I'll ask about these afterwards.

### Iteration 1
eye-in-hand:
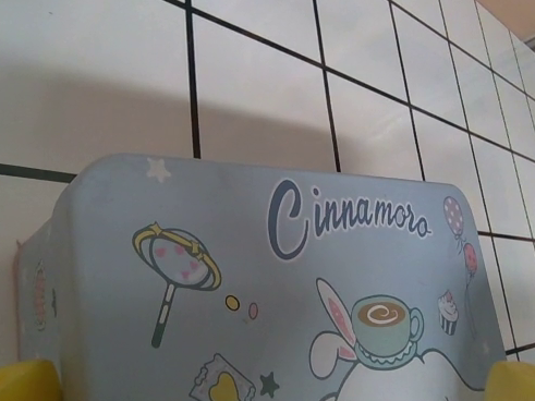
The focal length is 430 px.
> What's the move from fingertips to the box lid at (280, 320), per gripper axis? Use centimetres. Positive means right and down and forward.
+0.2, -0.3, +1.6

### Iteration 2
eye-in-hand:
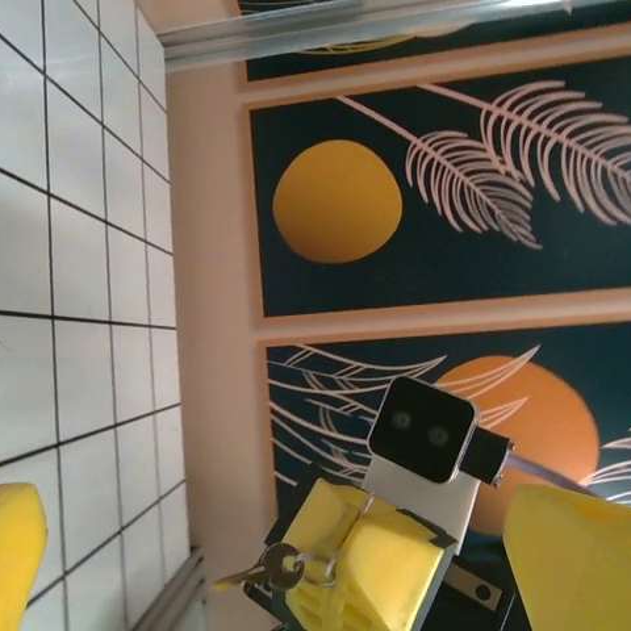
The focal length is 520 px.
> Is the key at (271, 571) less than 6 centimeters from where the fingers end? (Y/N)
N.

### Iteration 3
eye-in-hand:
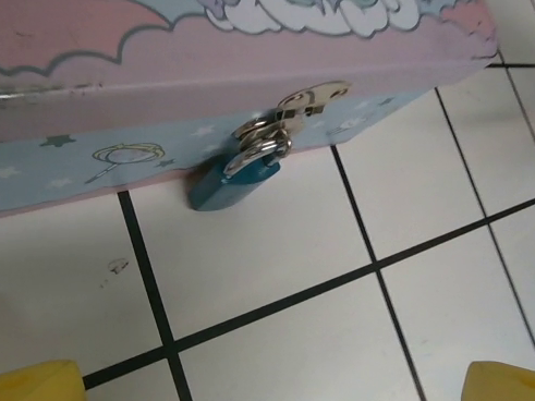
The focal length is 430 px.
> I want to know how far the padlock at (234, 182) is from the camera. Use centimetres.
13.5
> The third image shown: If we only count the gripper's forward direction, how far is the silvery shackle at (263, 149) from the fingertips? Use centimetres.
5.0
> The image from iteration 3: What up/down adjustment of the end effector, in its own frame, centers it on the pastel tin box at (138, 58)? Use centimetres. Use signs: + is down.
-6.5
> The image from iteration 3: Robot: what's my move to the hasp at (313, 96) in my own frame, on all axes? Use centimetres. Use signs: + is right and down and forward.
+1.0, -5.3, +4.2
